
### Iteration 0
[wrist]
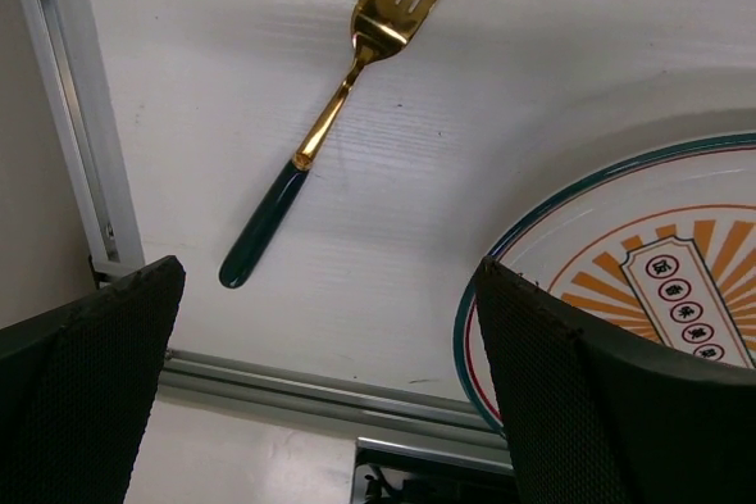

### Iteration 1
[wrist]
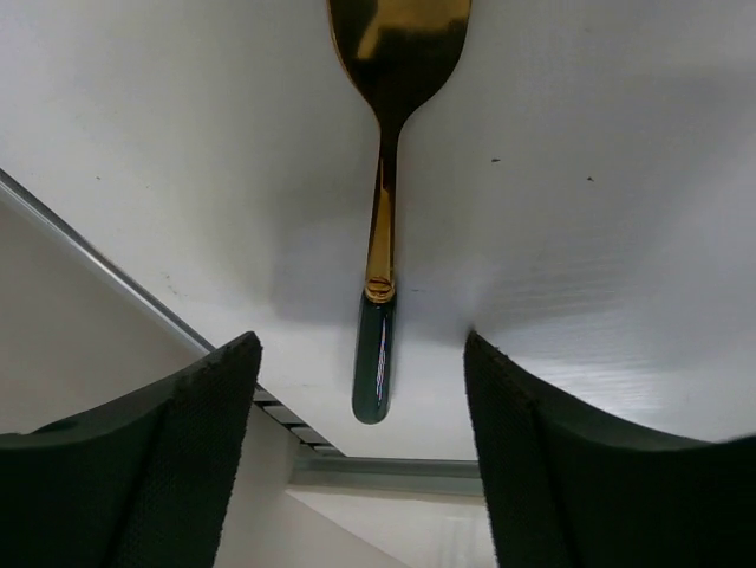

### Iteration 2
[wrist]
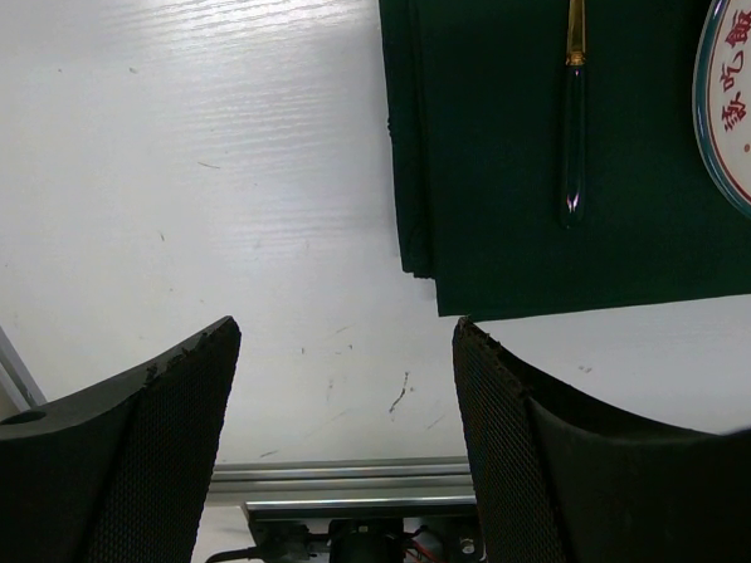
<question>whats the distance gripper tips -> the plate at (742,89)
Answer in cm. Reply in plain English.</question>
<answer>The Euclidean distance from the gripper fingertips to the plate at (742,89) is 21.1 cm.</answer>
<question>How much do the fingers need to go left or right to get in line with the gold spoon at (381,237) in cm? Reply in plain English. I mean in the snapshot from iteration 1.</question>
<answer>The left/right gap between the gripper fingers and the gold spoon at (381,237) measures 0.7 cm to the right.</answer>
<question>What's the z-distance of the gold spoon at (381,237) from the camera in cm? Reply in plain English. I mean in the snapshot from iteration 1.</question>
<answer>From where the picture was taken, the gold spoon at (381,237) is about 11.6 cm away.</answer>
